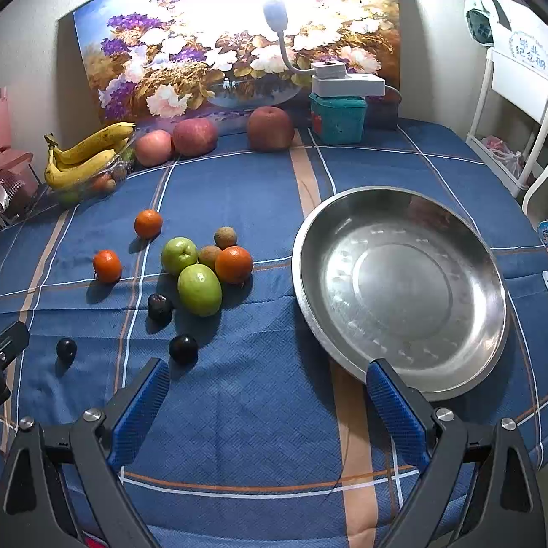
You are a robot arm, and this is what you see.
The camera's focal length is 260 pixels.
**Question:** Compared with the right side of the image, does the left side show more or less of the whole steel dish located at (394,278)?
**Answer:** less

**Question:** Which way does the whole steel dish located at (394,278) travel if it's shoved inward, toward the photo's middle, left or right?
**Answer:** left

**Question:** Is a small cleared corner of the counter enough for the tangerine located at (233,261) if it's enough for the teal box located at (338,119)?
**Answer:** yes

